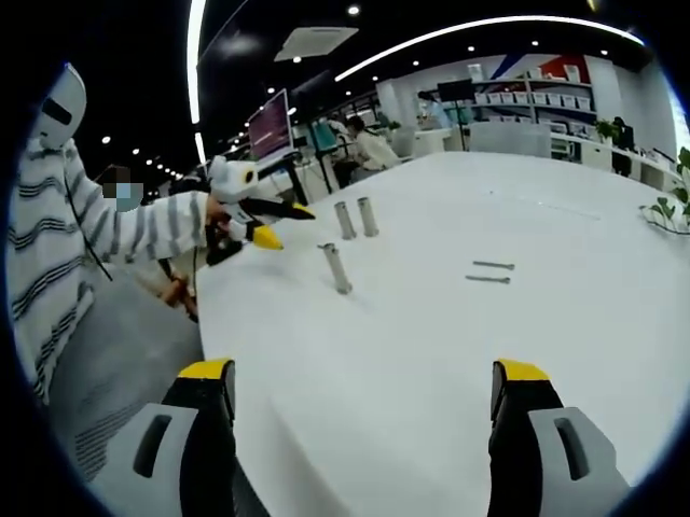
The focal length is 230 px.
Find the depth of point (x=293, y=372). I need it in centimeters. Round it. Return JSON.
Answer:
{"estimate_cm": 19}
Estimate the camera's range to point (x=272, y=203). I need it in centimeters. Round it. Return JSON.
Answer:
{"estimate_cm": 39}
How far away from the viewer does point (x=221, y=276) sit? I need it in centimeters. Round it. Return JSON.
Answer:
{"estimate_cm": 42}
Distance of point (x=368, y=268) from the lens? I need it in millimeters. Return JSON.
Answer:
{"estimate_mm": 303}
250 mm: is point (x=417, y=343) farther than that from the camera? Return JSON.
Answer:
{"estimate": false}
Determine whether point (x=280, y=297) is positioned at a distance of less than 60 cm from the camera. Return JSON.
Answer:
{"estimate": true}
